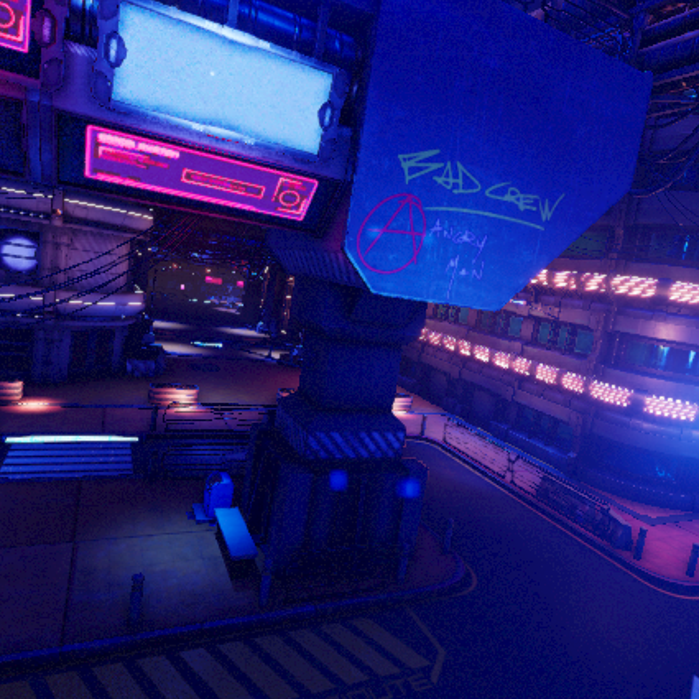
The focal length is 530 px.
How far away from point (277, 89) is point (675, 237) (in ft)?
63.6

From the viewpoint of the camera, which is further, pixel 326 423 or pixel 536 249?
pixel 326 423

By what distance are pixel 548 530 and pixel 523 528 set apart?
37.6 inches

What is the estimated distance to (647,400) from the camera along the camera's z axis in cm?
2076

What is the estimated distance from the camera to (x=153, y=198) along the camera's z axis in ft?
31.9

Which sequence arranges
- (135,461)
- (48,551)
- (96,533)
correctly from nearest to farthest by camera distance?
(48,551) → (96,533) → (135,461)

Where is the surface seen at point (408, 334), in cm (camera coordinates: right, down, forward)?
(166, -42, 1419)

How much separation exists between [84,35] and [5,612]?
10780 millimetres

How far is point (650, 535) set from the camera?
18552 mm

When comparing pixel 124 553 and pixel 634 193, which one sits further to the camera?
pixel 634 193

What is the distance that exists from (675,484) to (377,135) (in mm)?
20668

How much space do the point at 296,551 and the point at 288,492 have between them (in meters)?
1.40

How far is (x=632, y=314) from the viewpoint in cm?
2190

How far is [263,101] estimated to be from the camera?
877 cm

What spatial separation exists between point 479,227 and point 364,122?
3.25 metres

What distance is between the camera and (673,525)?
64.8ft

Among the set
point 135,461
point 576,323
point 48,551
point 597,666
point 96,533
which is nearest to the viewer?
point 597,666

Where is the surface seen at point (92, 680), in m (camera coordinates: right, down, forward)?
(-4.54, 5.91, 9.92)

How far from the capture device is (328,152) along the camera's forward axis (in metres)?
9.39

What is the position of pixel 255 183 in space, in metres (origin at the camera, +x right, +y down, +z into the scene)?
(-1.67, -3.06, 9.78)

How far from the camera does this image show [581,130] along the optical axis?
1153 centimetres

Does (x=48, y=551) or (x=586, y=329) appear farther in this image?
(x=586, y=329)

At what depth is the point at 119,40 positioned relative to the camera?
7.82 m
